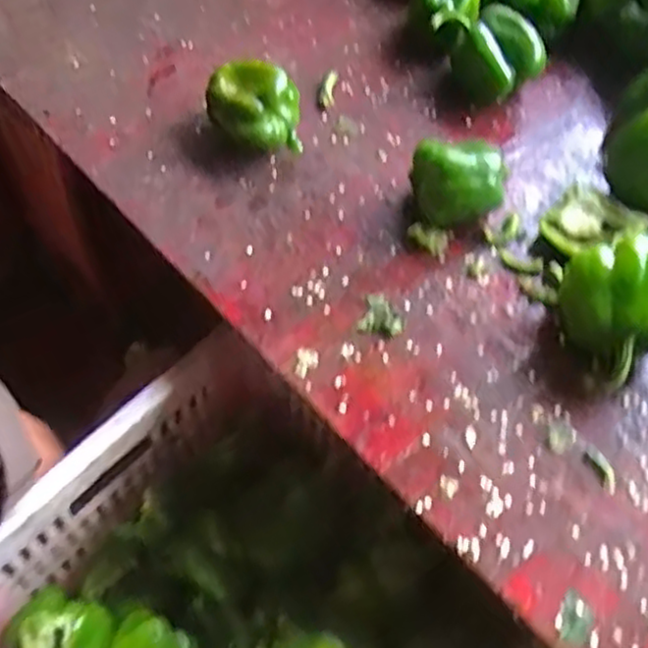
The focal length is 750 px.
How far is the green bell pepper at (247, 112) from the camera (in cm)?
67.9
